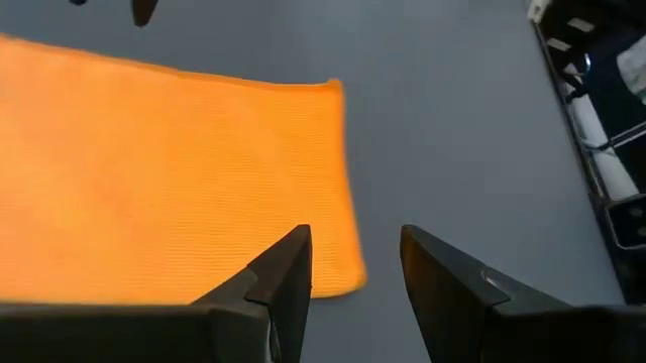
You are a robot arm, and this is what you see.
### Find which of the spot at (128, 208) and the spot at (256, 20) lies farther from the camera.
the spot at (256, 20)

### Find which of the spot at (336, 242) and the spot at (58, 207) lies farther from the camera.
the spot at (336, 242)

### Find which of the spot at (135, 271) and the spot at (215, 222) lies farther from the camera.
the spot at (215, 222)

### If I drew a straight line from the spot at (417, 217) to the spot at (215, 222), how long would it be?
about 152 mm

